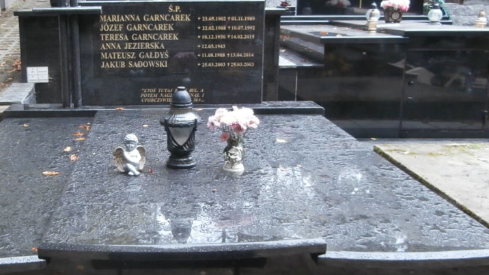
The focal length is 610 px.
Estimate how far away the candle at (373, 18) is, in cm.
546.7
